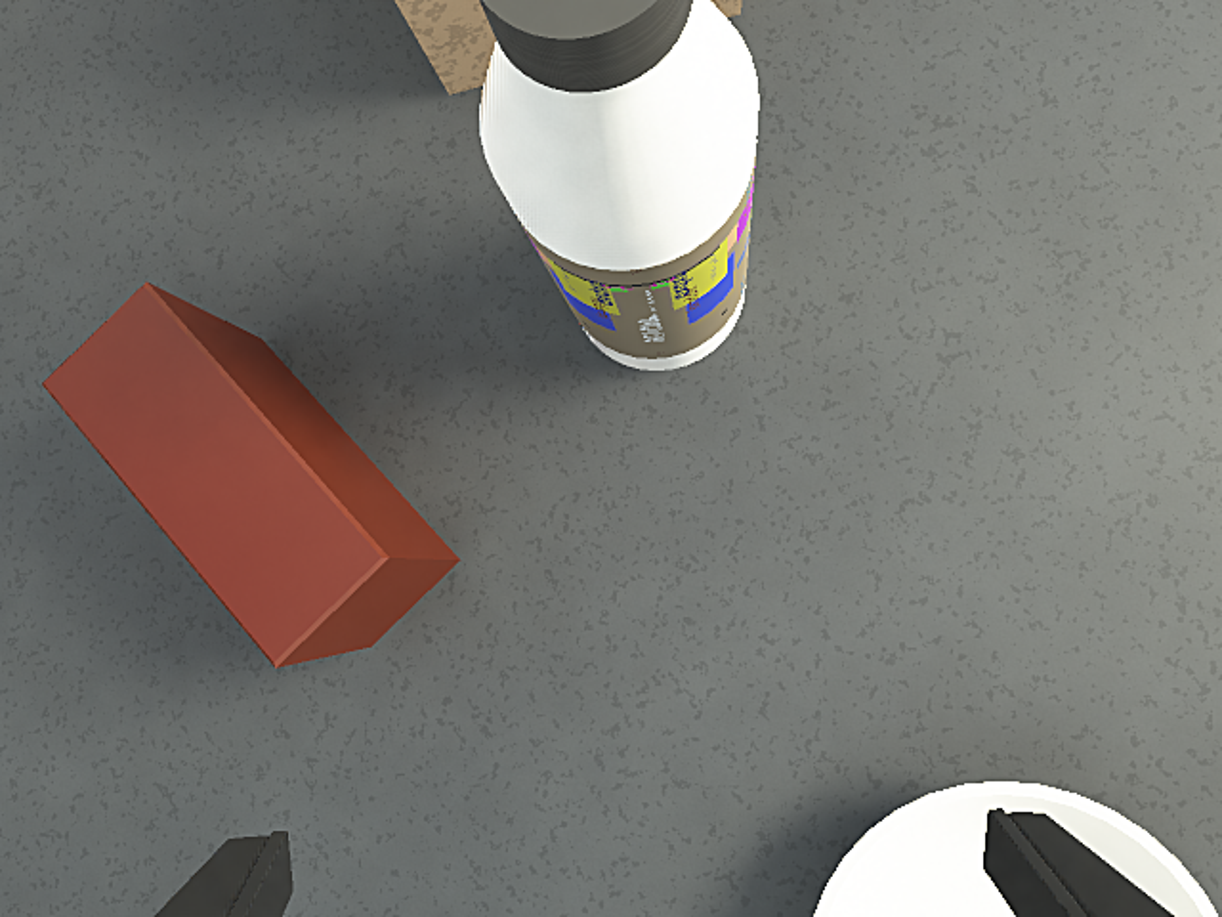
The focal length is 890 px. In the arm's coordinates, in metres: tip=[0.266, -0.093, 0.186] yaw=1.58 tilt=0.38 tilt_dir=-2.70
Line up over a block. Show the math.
Block: at (249, 478)
Where the gripper would land: (679, 725)
Error right in the image ≈ -0.095 m
Error up in the image ≈ 0.065 m
Image right, in the arm's axes = (cos(yaw), sin(yaw)) = (cos(1.58), sin(1.58)) = (-0.009, 1.000)
Image up, in the arm's axes = (-sin(yaw), cos(yaw)) = (-1.000, -0.009)
Move = error right * image right + error up * image up = -0.095 * (-0.009, 1.000) + 0.065 * (-1.000, -0.009) = (-0.064, -0.096) m
Goal = tip + move = (0.266, -0.093) + (-0.064, -0.096) = (0.202, -0.189) m
Length of the move = sqrt((-0.064)^2 + (-0.096)^2) = 0.115 m
Lined up to begin with (within 0.02 m)? 0.115 >= 0.02, so no
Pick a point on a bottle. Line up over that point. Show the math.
Bottle: at (629, 163)
Where the gripper would land: (679, 725)
Error right in the image ≈ 0.001 m
Error up in the image ≈ 0.106 m
Image right, in the arm's axes = (cos(yaw), sin(yaw)) = (cos(1.58), sin(1.58)) = (-0.009, 1.000)
Image up, in the arm's axes = (-sin(yaw), cos(yaw)) = (-1.000, -0.009)
Move = error right * image right + error up * image up = 0.001 * (-0.009, 1.000) + 0.106 * (-1.000, -0.009) = (-0.106, 0.000) m
Goal = tip + move = (0.266, -0.093) + (-0.106, 0.000) = (0.160, -0.093) m
Length of the move = sqrt((-0.106)^2 + 0.000^2) = 0.106 m
Lined up to begin with (within 0.02 m)? 0.106 >= 0.02, so no
